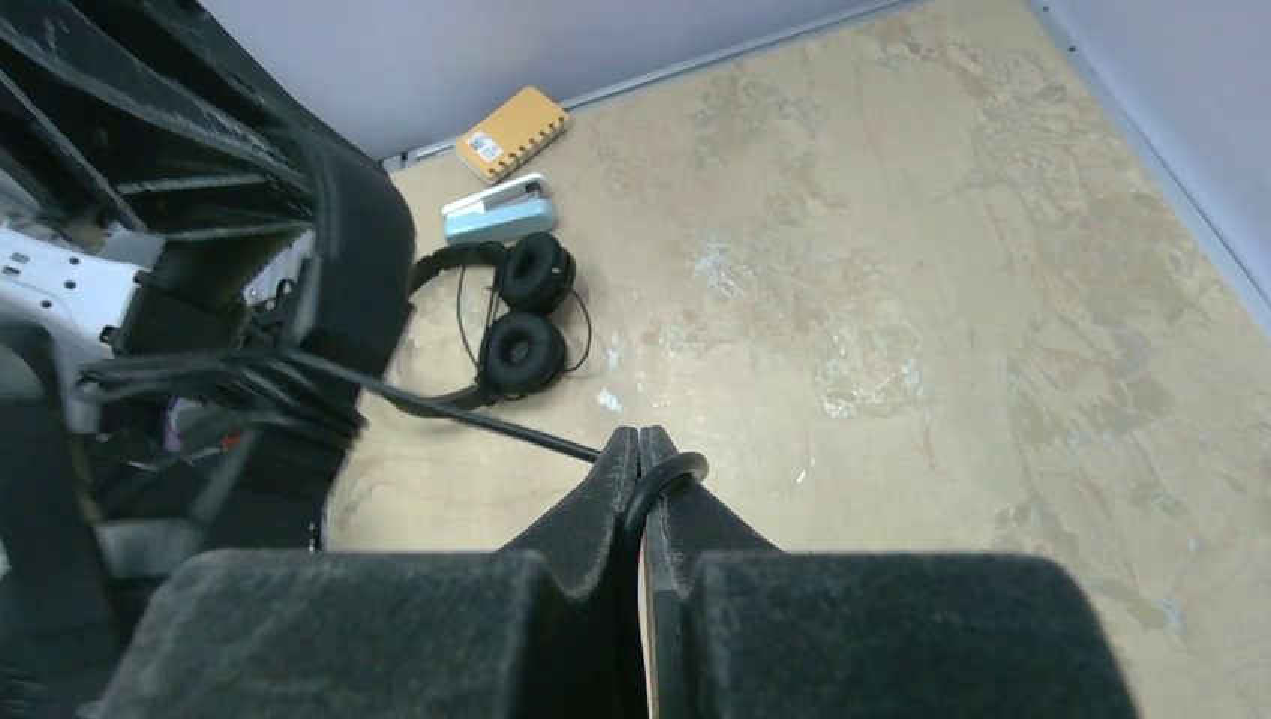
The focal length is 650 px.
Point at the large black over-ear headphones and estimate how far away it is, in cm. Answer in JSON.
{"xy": [522, 343], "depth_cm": 53.3}
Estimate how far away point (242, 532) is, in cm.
15.0
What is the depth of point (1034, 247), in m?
0.496
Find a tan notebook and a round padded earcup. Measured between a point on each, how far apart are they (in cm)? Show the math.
Tan notebook: at (522, 126), depth: about 66.0 cm
Round padded earcup: at (535, 270), depth: about 52.2 cm
Difference in the image plane: about 17.2 cm
Depth difference = 66.0 - 52.2 = 13.8 cm
Straight-line distance = sqrt(difference in the image plane^2 + depth difference^2) = sqrt(17.2^2 + 13.8^2) = 22.1 cm
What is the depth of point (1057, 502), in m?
0.420
